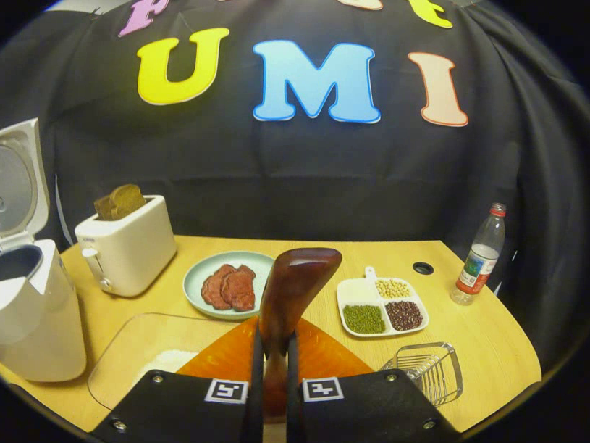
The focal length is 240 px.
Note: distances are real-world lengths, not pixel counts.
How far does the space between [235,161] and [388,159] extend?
43.3 centimetres

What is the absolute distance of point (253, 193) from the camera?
656 mm

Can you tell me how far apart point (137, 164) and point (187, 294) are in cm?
53.8

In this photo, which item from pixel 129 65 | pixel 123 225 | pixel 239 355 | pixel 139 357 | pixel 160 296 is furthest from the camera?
pixel 129 65

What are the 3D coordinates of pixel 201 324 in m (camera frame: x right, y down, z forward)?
(-0.145, 0.188, 0.315)

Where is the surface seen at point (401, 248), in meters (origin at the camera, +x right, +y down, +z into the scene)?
(0.291, 0.082, 0.580)

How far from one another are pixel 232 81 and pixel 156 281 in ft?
1.993

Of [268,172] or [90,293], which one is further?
[268,172]

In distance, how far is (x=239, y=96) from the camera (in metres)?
0.535

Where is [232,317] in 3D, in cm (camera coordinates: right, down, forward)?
(-9.4, 17.1, 32.2)

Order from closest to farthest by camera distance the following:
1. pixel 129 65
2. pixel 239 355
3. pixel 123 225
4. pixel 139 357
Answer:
1. pixel 239 355
2. pixel 139 357
3. pixel 123 225
4. pixel 129 65

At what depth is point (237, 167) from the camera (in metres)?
0.623

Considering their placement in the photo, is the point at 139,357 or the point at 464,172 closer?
the point at 139,357

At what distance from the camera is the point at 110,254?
28.9cm

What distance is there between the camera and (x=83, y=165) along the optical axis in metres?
0.572

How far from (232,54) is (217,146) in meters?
0.325

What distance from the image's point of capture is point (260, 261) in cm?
48.3

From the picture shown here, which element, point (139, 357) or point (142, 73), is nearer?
point (139, 357)

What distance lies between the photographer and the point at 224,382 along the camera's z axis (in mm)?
61

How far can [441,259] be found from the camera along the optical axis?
0.515 m

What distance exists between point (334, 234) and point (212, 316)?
46.7 cm

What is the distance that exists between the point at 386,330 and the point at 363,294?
3.88 inches

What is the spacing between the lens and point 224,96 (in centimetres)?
53.2
